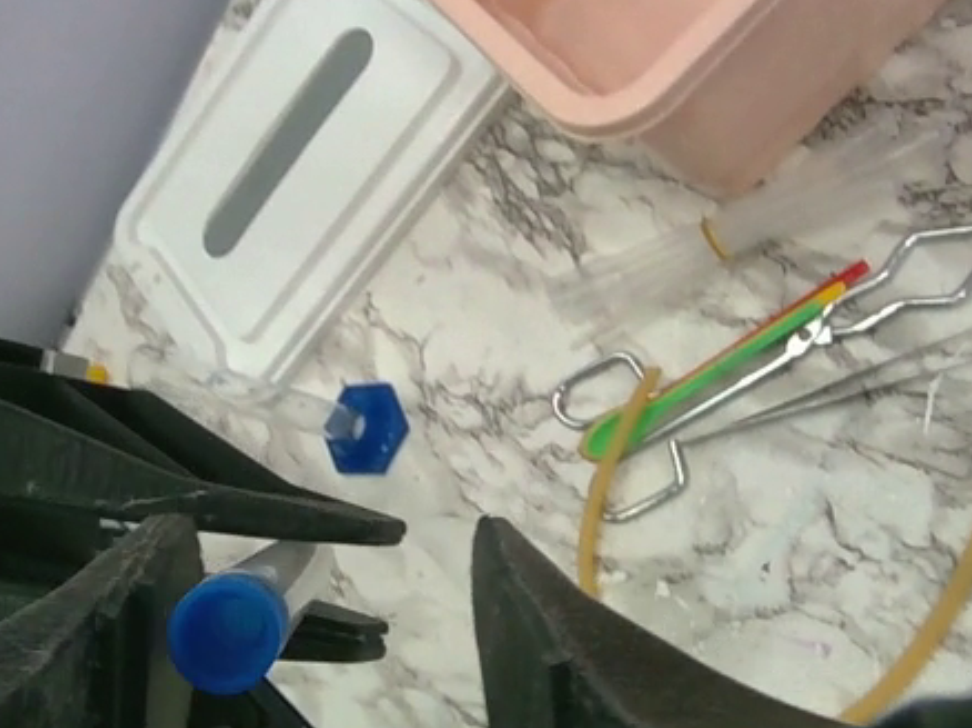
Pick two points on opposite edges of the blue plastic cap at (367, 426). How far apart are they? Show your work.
Actual size ≈ 5.0 cm
Opposite edges: (367, 385), (367, 473)
Size in the image = 473 - 385 = 88 px
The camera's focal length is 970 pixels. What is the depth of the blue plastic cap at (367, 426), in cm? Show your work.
Distance from the camera = focal length · actual size / size in the image = 970 · 5.0 / 88 = 55.1 cm
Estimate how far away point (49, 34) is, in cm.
67.0
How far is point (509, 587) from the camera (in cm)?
10.9
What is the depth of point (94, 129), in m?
0.72
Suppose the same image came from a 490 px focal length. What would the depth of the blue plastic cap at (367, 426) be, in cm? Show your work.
Distance from the camera = focal length · actual size / size in the image = 490 · 5.0 / 88 = 27.8 cm
